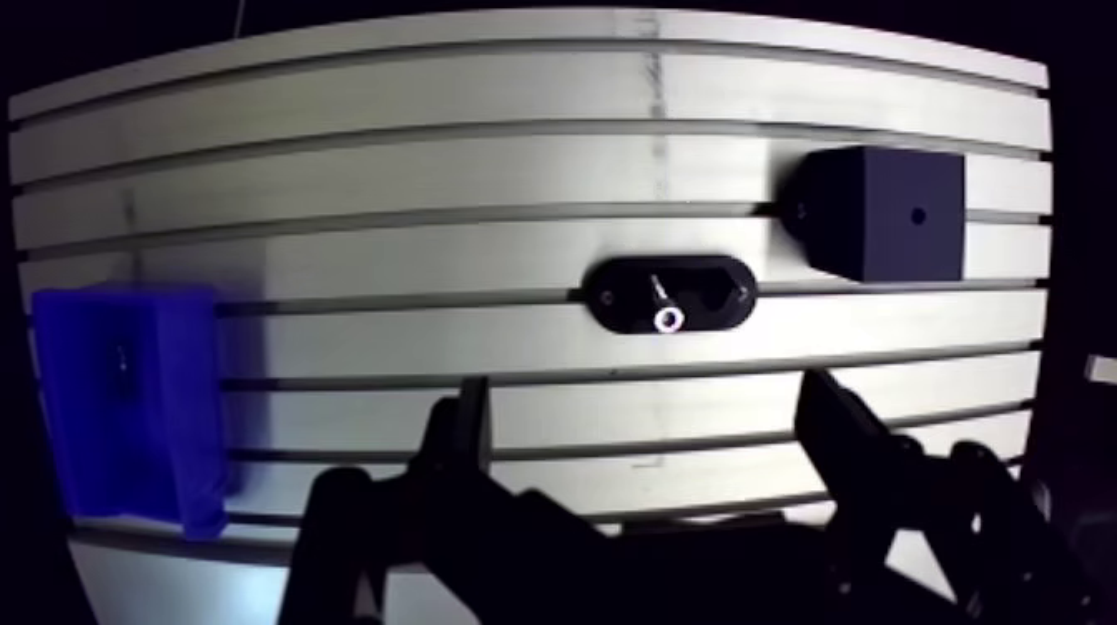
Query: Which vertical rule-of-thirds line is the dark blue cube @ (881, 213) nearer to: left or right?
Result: Right.
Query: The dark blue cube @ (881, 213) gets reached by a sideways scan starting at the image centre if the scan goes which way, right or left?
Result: Right.
